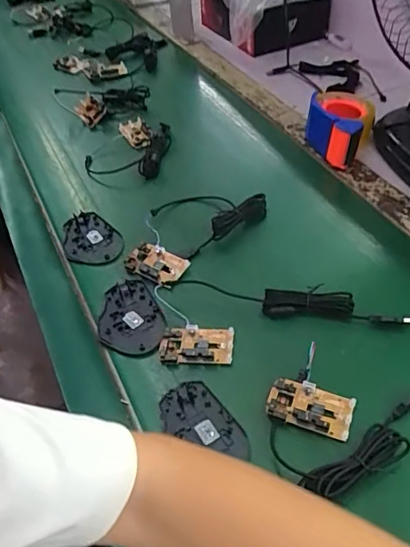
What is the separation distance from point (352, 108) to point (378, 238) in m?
0.270

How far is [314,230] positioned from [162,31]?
86.0 centimetres

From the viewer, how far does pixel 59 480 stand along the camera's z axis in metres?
0.274

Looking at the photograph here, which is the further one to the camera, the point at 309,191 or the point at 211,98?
the point at 211,98

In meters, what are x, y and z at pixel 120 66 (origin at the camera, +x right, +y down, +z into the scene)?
(-0.186, -0.456, 1.125)

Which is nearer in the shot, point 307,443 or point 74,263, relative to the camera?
point 307,443

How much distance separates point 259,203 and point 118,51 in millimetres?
694

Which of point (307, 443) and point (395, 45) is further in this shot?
point (395, 45)

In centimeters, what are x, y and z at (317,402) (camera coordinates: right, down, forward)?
(10.9, 12.5, 48.8)

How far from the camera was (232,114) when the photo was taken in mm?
1001

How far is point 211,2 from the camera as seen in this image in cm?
124.9

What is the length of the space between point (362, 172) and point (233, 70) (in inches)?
17.98

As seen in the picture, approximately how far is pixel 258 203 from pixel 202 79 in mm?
501

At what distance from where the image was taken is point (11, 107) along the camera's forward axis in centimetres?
113.0

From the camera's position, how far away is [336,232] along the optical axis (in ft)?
2.242

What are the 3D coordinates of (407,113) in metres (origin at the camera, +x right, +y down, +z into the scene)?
(0.318, -0.251, 0.796)

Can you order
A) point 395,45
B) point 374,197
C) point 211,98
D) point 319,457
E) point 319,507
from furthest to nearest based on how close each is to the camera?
1. point 211,98
2. point 374,197
3. point 395,45
4. point 319,457
5. point 319,507

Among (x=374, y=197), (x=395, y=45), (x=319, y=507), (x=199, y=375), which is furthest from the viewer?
(x=374, y=197)

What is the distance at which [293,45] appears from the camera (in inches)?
44.09

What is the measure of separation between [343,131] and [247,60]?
0.485 meters

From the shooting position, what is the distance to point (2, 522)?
0.258 meters

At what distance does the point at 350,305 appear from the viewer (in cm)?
56.5

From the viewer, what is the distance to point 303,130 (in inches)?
33.97
